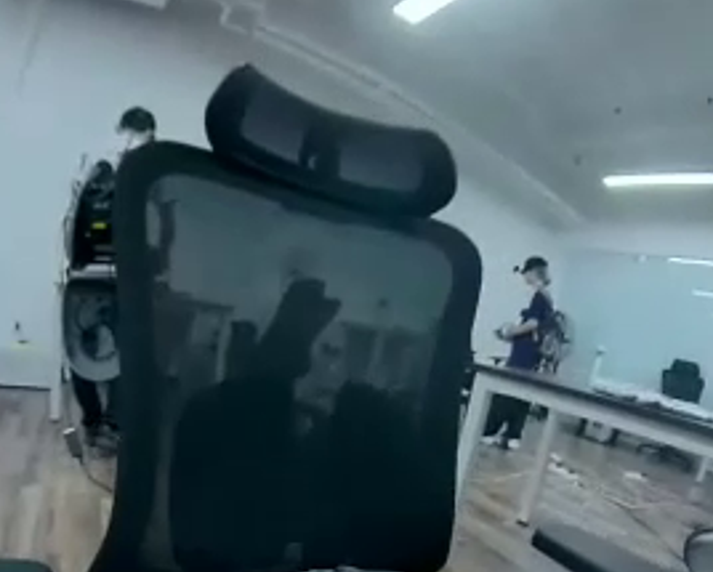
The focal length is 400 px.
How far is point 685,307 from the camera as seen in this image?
404.2 cm

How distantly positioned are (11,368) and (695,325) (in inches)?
247.53

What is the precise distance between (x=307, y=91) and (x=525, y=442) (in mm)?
3497

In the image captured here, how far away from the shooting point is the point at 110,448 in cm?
155.0

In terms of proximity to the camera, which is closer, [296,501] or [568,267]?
[296,501]

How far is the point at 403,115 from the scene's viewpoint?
3671 millimetres

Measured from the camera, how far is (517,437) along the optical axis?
295.4cm

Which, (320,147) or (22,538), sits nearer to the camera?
(320,147)

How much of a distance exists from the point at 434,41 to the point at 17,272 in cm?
408.3

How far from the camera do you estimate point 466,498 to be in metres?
1.827

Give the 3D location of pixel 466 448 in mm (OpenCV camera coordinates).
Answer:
(385, 538, 1274)

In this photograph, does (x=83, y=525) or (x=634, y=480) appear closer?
(x=83, y=525)

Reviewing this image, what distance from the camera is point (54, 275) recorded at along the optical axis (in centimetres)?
242.8

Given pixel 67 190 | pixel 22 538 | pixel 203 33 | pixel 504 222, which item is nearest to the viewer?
pixel 22 538

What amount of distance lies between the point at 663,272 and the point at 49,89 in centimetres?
618.3

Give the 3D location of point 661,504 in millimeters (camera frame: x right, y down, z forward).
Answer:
(2137, 1371, 2158)

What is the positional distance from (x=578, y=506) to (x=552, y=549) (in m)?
2.117

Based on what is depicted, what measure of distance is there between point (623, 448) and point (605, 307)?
1798 millimetres

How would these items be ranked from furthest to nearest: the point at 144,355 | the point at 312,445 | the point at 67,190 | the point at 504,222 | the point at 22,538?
1. the point at 504,222
2. the point at 67,190
3. the point at 22,538
4. the point at 312,445
5. the point at 144,355

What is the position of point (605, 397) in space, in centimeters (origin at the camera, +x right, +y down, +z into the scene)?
(66.8, 27.1, 96.5)

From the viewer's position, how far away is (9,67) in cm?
217.0

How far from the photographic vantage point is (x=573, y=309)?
4.979m

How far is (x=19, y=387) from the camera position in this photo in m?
1.995
